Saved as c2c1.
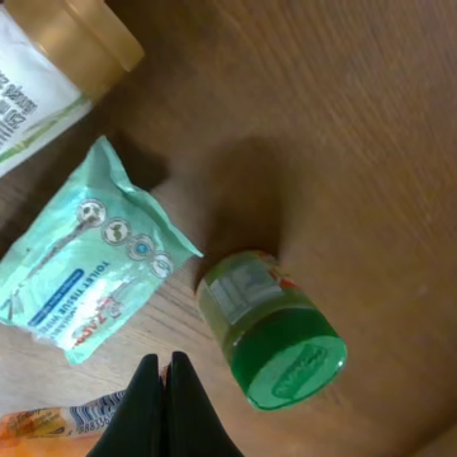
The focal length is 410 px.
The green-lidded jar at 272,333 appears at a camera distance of 23 cm.
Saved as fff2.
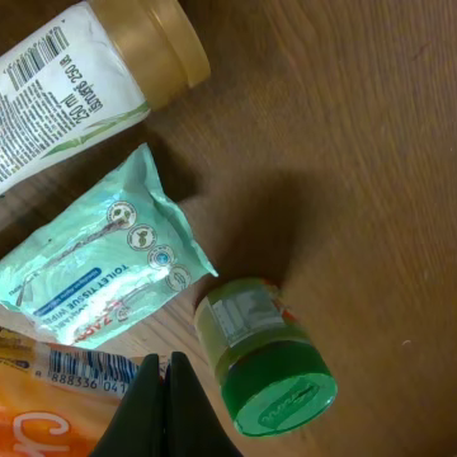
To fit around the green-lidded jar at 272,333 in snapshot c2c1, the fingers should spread 6 cm.
